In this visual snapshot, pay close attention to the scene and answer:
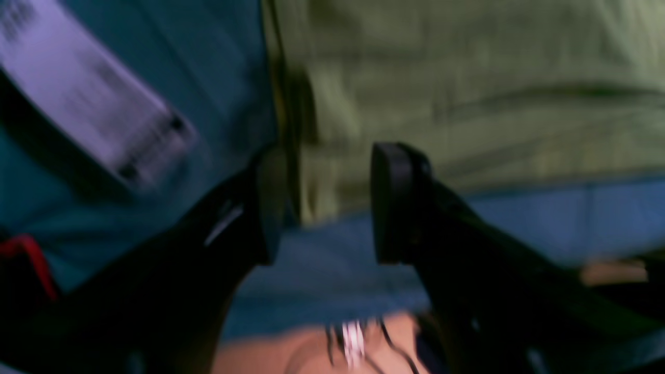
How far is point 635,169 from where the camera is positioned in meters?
0.263

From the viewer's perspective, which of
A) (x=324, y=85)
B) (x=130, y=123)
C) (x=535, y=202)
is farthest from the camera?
(x=535, y=202)

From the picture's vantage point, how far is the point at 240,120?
0.598 ft

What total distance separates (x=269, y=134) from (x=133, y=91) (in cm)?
7.7

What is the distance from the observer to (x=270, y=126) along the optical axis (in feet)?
0.613

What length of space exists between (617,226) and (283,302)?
0.308 meters

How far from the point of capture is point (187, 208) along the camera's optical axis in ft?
0.581

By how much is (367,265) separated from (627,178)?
0.265 m

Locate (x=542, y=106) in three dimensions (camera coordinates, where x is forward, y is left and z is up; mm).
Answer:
(238, -173, 71)

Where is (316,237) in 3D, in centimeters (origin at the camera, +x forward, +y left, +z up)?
(19.7, 1.5, -3.3)

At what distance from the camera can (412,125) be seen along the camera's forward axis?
0.691 feet

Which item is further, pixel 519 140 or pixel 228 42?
pixel 519 140

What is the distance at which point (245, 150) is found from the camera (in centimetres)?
18.3

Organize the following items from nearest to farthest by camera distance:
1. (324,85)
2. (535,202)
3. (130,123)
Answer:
(130,123)
(324,85)
(535,202)

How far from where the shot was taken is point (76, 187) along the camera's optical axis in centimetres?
16.1

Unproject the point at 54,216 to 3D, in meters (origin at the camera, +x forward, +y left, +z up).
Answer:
(0.160, 0.163, -0.015)

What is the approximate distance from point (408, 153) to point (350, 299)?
147 mm

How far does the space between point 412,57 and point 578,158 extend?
17.7cm

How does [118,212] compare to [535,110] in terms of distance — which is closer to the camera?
[118,212]

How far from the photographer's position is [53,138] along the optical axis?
0.158 metres

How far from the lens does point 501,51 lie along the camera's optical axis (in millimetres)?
226

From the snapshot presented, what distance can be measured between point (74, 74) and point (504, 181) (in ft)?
0.961

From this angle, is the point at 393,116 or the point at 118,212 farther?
the point at 393,116
